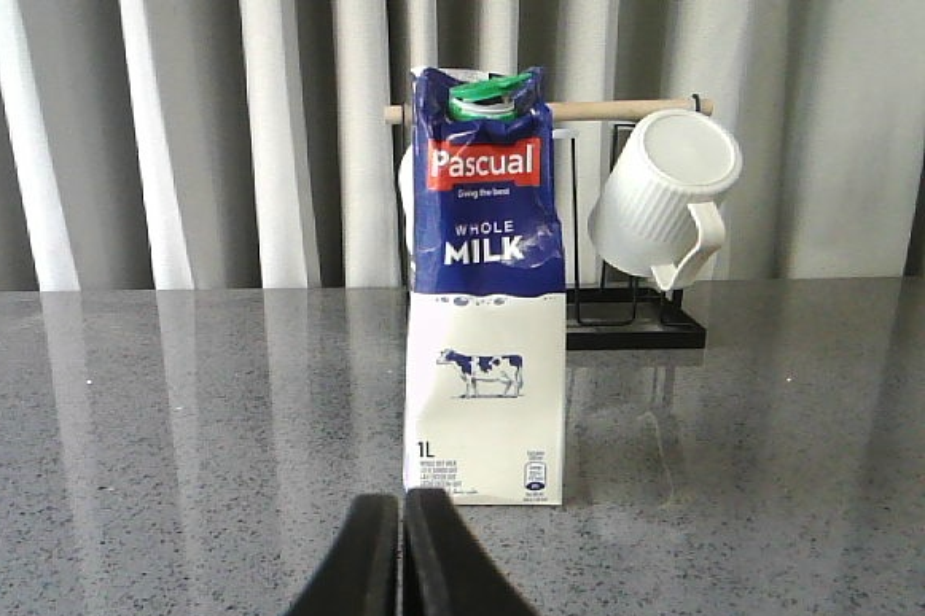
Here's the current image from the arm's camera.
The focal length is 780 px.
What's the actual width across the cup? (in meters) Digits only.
0.082
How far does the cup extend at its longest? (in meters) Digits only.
0.117
